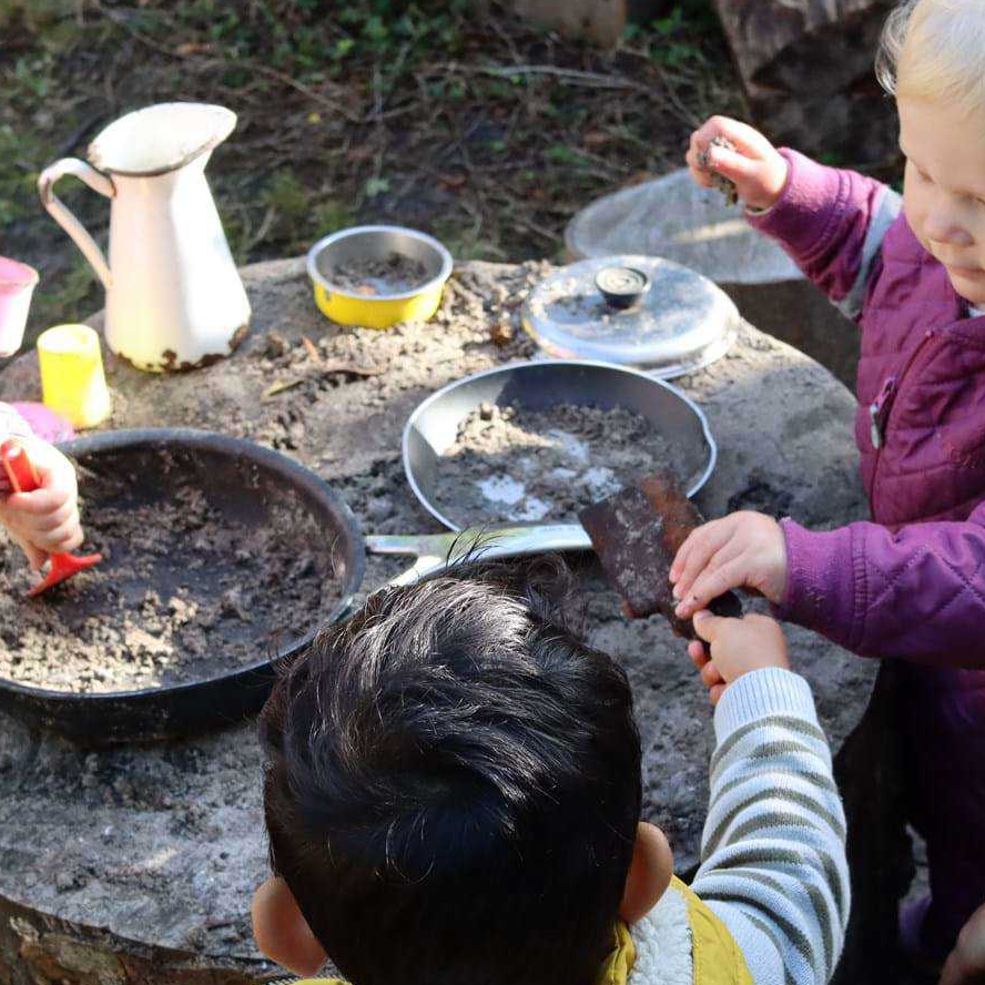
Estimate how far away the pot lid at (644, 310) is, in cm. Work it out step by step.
Edges: (526, 298), (735, 337)
True span ~ 32.4 cm
Span in pixels = sqrt((735 - 526)**2 + (337 - 298)**2) = 213 px
Focal length ~ 1780 px
Depth = focal length * true span / span in pixels = 1780 * 32.4 / 213 = 270.8 cm
